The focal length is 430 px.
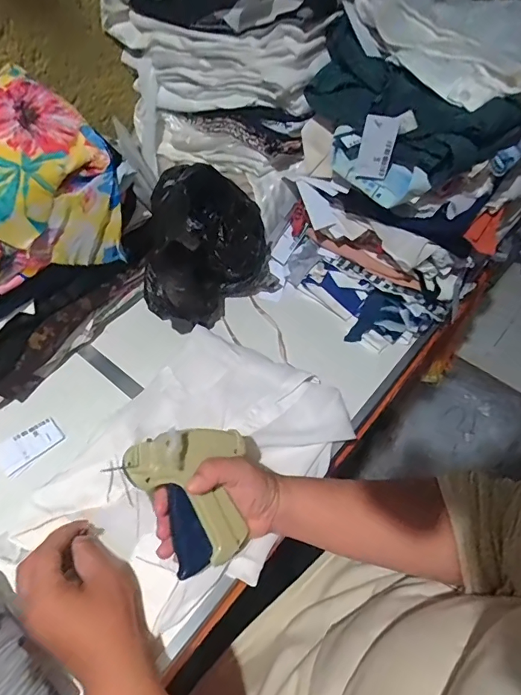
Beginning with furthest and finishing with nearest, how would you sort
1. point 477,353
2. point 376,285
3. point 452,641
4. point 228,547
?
point 477,353
point 376,285
point 228,547
point 452,641

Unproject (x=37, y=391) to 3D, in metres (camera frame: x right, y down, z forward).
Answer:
(-0.291, 0.057, 0.561)

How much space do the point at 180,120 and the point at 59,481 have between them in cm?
57.9

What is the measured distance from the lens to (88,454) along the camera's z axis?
487mm

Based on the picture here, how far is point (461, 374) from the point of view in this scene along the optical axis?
1395 millimetres

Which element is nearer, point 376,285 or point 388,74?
point 388,74

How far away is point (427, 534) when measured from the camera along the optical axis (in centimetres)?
39.9

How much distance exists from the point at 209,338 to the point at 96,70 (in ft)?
1.54

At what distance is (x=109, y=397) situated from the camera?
21.94 inches

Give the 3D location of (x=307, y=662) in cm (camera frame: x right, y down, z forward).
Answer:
(4.9, 33.2, 45.5)

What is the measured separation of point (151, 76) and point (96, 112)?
0.357ft

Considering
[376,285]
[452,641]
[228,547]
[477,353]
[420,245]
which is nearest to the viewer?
[452,641]

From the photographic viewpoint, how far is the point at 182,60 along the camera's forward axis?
24.92 inches

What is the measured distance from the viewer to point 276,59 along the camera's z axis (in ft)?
1.75

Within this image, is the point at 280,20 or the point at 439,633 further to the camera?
the point at 280,20

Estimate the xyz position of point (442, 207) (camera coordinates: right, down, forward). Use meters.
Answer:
(0.216, -0.166, 0.517)

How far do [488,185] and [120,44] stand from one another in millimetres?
585

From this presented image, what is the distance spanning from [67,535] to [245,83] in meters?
0.58

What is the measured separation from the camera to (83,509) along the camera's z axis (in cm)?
43.4

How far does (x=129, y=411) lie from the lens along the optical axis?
525 mm

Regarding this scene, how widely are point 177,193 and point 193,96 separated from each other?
22.6 cm

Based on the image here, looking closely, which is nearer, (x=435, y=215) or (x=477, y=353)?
(x=435, y=215)

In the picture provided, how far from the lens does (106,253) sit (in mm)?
556
